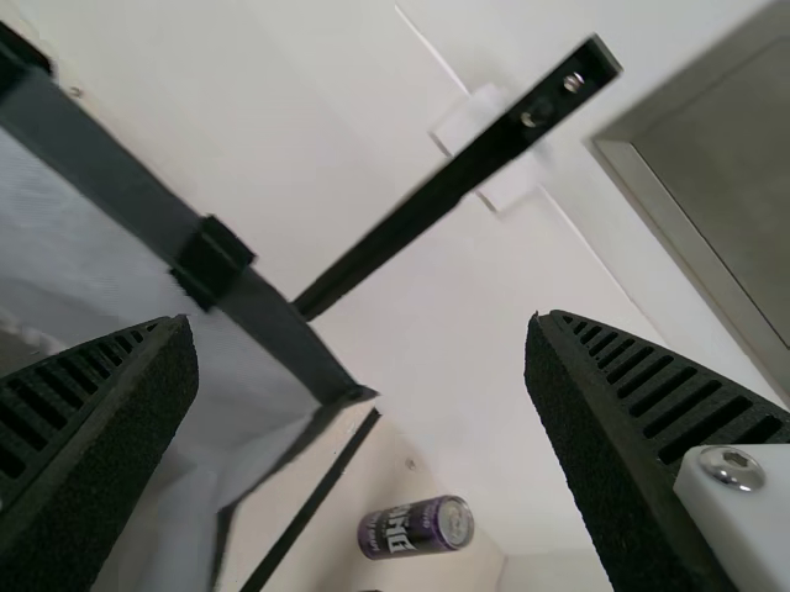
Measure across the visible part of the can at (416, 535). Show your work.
Physical size ≈ 5.5 cm
Edge pixels: (410, 504), (420, 554)
Size in the image = √((420 − 410)² + (554 − 504)²) = 51 px
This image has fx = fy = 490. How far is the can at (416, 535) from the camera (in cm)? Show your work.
Distance = focal length × physical size ÷ size in the image = 490 × 5.5 ÷ 51 = 52.8 cm
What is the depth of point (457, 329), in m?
0.58
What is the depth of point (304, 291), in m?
0.66
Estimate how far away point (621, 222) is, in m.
0.57
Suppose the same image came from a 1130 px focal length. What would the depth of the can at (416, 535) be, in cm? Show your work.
Distance = focal length × physical size ÷ size in the image = 1130 × 5.5 ÷ 51 = 121.9 cm
